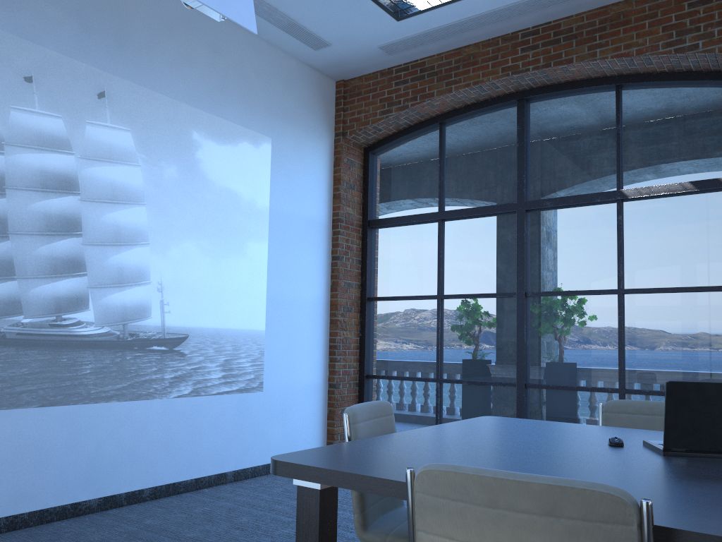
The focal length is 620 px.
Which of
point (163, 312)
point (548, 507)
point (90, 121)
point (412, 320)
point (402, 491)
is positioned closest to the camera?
point (548, 507)

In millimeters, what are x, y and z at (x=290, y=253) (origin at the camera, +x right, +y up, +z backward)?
(-678, 408, -6038)

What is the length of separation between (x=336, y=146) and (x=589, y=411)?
362 centimetres

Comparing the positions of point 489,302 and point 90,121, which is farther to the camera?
point 489,302

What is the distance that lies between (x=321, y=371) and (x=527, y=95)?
3324 mm

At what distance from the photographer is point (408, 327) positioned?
650 cm

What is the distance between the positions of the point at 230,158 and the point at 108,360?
204 cm

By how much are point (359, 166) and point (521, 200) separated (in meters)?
1.90

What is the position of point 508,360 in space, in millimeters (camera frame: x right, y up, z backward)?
(1379, -606, -5832)

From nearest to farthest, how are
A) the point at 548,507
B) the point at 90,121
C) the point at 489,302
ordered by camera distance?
the point at 548,507, the point at 90,121, the point at 489,302

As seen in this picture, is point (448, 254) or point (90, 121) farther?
point (448, 254)

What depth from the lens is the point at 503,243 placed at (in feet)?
19.5

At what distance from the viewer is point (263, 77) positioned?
5.80m

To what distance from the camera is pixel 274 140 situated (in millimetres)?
5898

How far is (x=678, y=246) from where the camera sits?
5064mm

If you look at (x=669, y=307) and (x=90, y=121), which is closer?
(x=90, y=121)

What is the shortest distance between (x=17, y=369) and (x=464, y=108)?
15.0ft

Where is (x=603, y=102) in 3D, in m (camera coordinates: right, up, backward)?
(2.14, 1.70, -5.50)

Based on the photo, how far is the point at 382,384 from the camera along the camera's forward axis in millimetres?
6633

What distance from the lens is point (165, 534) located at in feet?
12.7

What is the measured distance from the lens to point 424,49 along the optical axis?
593 cm

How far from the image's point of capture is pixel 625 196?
5270 mm

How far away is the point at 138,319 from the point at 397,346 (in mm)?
2813
